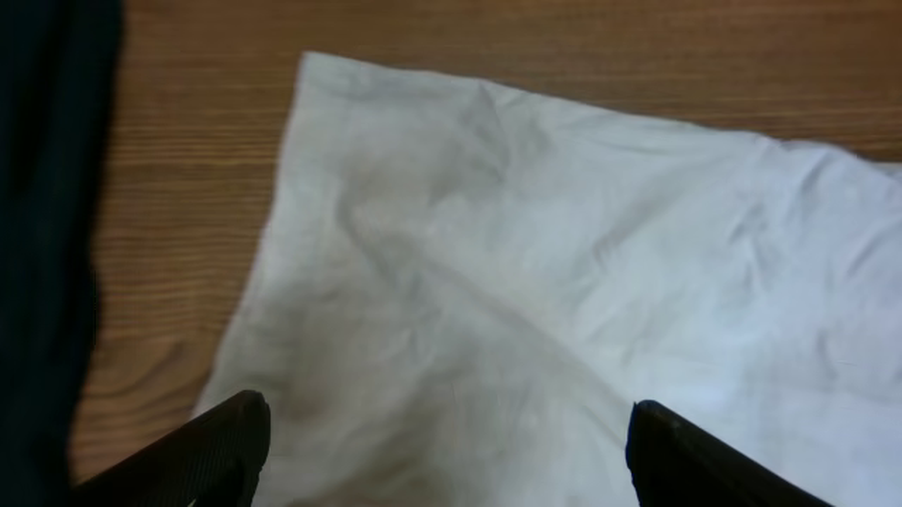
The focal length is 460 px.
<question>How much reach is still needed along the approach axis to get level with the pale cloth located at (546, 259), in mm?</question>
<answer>146 mm.</answer>
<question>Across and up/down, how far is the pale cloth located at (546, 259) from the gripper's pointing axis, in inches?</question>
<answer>2.0 in to the right and 1.4 in down.</answer>
